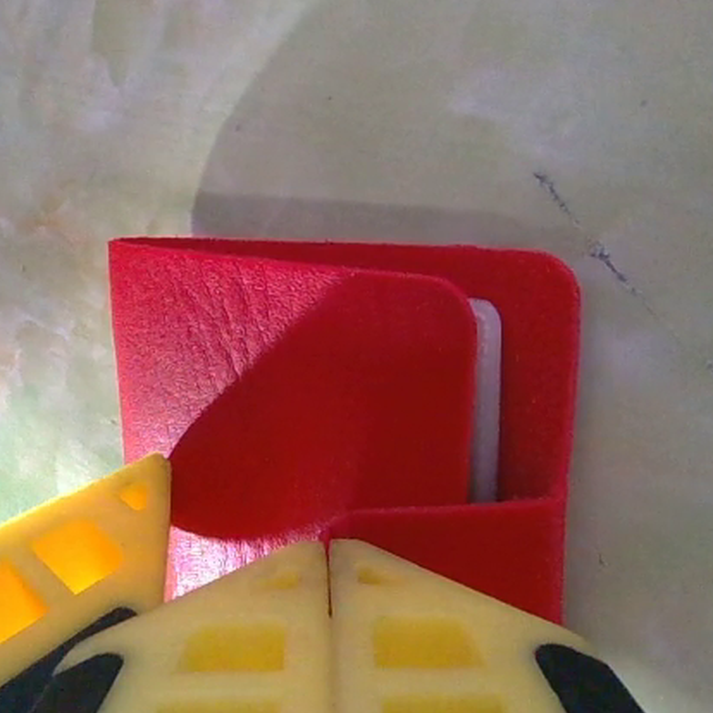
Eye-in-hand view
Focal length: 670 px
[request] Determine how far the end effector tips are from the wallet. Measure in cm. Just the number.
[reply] 2.6
